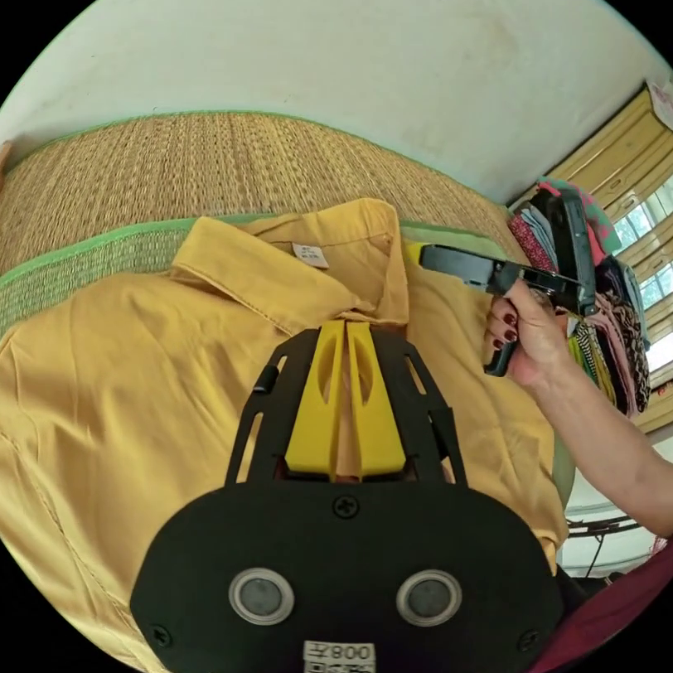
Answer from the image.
Q: The spot at pixel (289, 141) — depth? (Unit: centimetres) Format: JSON
A: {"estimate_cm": 28.8}
Q: Seen from the camera, which is farther off, the spot at pixel (170, 485) or the spot at pixel (259, 404)? Format: JSON
A: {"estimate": "spot at pixel (170, 485)"}
Q: Looking at this photo, what's the depth of the spot at pixel (247, 206)? (Unit: centimetres) Format: JSON
A: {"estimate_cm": 21.5}
Q: What distance is there between the spot at pixel (410, 186) and the spot at pixel (289, 141)? (Unit: centimetres) Format: JSON
A: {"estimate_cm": 26.3}
Q: Is the distance from the camera to the spot at pixel (410, 186) greater than the distance to the spot at pixel (161, 184)? Format: JSON
A: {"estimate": true}
Q: Distance of the spot at pixel (453, 285) from the lens? (Unit: centimetres) Format: JSON
A: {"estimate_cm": 31.5}
Q: Based on this photo, what's the distance between the spot at pixel (247, 206) and the spot at pixel (453, 285)? (Unit: centimetres) Format: JSON
A: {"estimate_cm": 29.4}
